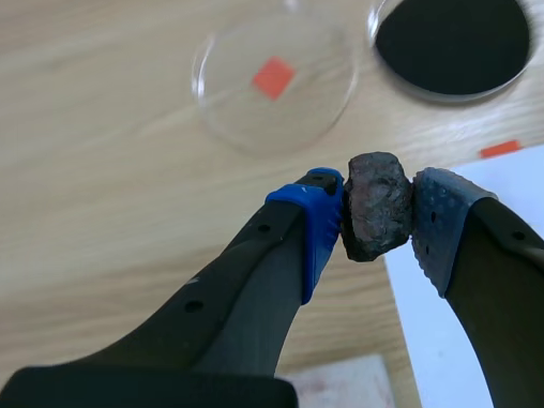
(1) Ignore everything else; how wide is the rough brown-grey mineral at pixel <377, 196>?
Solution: 21 mm
